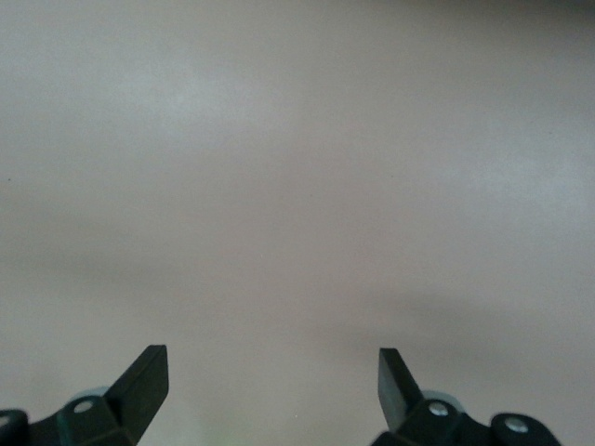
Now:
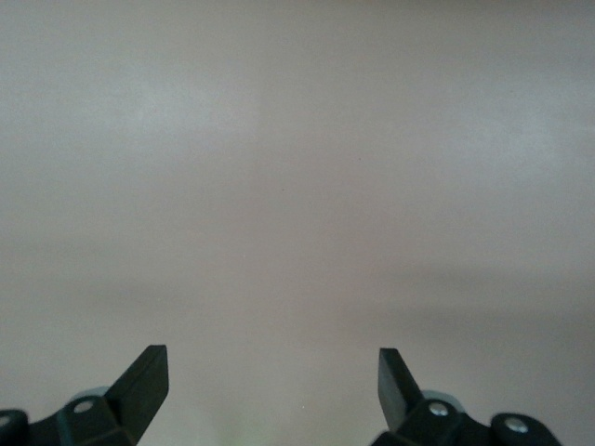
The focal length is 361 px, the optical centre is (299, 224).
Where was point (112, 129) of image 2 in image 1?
[148, 108]
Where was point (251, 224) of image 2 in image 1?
[274, 224]
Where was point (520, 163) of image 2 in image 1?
[547, 204]
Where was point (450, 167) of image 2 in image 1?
[479, 198]
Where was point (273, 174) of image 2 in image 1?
[304, 178]
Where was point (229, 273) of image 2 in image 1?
[243, 270]
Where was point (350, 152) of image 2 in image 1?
[383, 168]
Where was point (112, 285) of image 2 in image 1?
[122, 265]
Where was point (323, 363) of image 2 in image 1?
[323, 374]
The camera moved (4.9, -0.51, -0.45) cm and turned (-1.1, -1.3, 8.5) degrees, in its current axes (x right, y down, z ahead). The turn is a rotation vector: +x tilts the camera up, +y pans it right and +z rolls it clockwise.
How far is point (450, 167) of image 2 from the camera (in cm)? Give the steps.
Match in image 1: (479, 198)
Lens distortion: small
Corrected for the turn = (479, 198) rotated by (1.1, 1.3, -8.5) degrees = (483, 163)
Shift in x = 483 - 450 = 33 px
Pixels from centre = 483 - 299 = 184 px
Depth = (focal length * move right - pixels from centre * move ahead) / shift = (361 * 4.9 - 184 * (-0.45)) / 33 = (1768.9 - (-82.8)) / 33 = 1851.7 / 33 = 56.1 cm
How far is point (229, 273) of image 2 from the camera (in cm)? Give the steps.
Match in image 1: (243, 270)
Lens distortion: small
Corrected for the turn = (243, 270) rotated by (1.1, 1.3, -8.5) degrees = (258, 270)
Shift in x = 258 - 229 = 29 px
Pixels from centre = 258 - 299 = -41 px
Depth = (focal length * move right - pixels from centre * move ahead) / shift = (361 * 4.9 - (-41) * (-0.45)) / 29 = (1768.9 - 18.45) / 29 = 1750.45 / 29 = 60.4 cm
